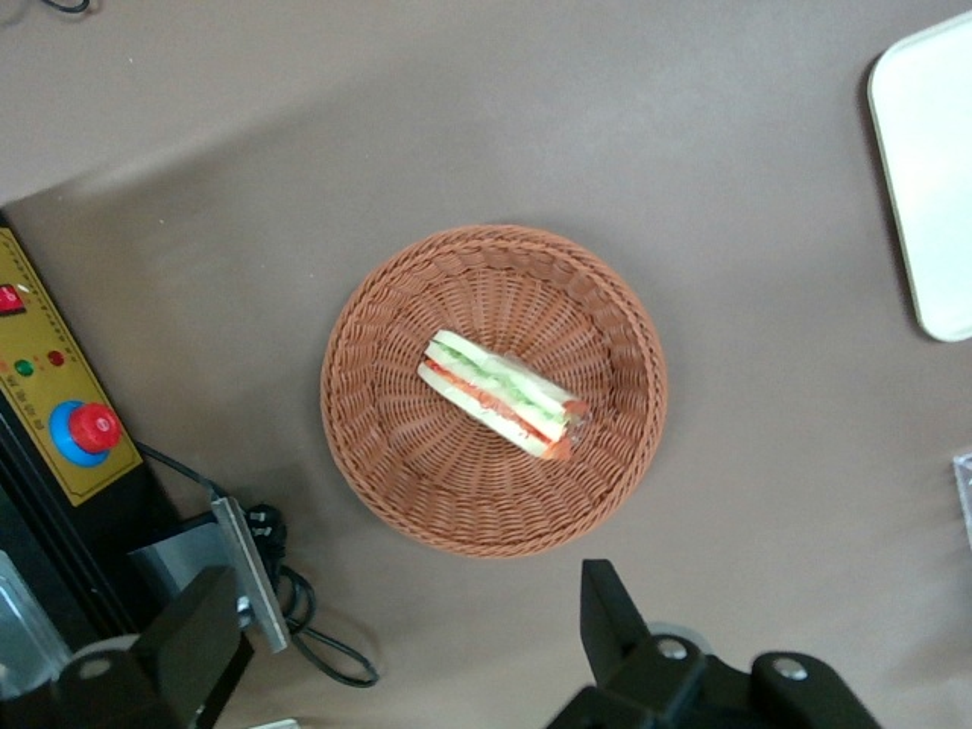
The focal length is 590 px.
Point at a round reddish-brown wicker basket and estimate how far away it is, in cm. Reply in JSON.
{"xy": [380, 454], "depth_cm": 54.0}
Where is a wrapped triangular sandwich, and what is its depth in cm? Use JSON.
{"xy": [501, 395], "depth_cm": 46.3}
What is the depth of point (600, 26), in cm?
48.6
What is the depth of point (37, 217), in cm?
52.2
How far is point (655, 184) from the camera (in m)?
0.514
